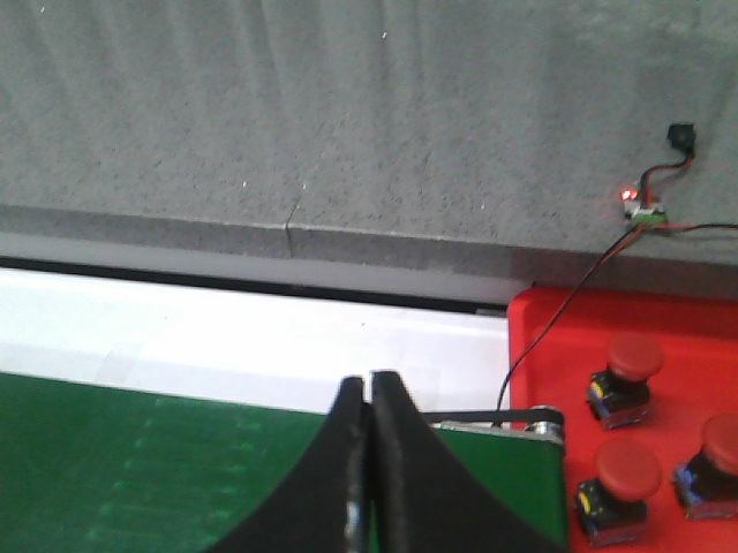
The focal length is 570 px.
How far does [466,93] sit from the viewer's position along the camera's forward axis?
0.669 m

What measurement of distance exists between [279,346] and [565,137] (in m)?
0.355

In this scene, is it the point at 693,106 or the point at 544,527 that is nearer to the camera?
the point at 544,527

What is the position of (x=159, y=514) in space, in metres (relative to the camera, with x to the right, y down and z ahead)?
(-0.123, 0.150, 0.343)

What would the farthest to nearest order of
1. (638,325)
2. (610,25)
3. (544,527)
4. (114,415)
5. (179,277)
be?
(610,25) → (179,277) → (638,325) → (114,415) → (544,527)

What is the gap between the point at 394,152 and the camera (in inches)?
22.89

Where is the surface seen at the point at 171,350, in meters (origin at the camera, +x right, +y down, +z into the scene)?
(-0.180, 0.081, 0.527)

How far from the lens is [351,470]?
7.8 centimetres

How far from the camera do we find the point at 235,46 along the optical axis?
0.809 meters

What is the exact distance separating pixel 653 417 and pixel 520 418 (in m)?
0.142

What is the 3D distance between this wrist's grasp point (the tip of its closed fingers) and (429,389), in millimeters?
374

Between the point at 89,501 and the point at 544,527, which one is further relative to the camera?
the point at 89,501

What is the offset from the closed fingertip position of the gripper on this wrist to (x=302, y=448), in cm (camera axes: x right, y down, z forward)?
(-4.4, 8.8, 25.1)

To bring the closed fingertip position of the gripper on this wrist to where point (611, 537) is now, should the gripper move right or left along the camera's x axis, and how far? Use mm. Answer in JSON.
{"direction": "right", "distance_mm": 155}

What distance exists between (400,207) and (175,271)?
0.822 ft

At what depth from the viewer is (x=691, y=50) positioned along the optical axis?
723mm

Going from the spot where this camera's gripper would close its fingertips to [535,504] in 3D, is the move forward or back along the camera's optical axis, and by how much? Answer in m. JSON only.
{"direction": "forward", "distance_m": 0.215}

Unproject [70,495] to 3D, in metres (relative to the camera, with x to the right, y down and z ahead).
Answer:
(-0.183, 0.144, 0.355)

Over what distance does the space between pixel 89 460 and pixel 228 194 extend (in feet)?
0.860

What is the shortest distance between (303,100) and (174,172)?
18.7 cm

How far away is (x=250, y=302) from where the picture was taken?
569mm

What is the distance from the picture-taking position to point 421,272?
1.721 feet

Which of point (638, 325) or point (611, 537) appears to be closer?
point (611, 537)

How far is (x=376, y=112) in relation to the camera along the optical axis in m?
0.647

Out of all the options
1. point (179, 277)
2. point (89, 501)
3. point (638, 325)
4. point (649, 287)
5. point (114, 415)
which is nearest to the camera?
point (89, 501)

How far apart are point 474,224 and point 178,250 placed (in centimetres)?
29.2

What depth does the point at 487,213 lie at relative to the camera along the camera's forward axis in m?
0.497
